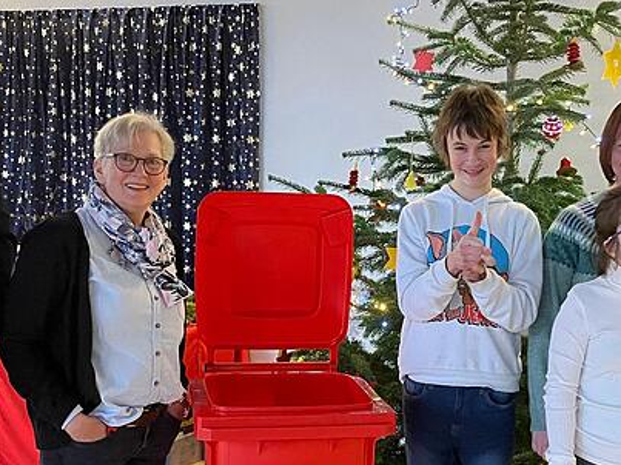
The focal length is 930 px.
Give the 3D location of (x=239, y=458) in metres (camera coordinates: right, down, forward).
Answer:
(-0.16, 0.51, 2.08)

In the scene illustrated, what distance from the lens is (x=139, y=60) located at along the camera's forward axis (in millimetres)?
4988

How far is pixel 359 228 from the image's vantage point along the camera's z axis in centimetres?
325

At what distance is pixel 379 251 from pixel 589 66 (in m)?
1.53

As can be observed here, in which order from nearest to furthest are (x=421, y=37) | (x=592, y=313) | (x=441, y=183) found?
(x=592, y=313) → (x=441, y=183) → (x=421, y=37)

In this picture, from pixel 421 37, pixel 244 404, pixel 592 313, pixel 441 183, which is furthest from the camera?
pixel 421 37

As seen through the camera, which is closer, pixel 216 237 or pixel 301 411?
pixel 301 411

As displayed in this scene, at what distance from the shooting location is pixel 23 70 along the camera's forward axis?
17.1 ft

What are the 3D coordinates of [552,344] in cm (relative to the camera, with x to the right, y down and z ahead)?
(54, 25, 206)

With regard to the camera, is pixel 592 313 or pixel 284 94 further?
pixel 284 94

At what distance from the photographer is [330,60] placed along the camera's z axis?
471 cm

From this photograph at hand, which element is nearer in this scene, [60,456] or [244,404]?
[60,456]

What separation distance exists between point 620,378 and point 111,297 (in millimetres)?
1118

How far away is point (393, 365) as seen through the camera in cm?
313

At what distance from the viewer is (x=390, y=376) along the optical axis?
3131 millimetres

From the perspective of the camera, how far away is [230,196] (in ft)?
7.99

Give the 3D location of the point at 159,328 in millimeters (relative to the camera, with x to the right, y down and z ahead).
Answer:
(-338, 216, 2077)

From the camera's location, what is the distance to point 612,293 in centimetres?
203

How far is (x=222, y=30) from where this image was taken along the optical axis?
484 centimetres

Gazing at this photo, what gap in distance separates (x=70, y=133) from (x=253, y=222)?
2998 mm

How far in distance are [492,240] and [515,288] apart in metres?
0.13

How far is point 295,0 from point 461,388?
3043 mm

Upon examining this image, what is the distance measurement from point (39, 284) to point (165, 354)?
1.06 ft
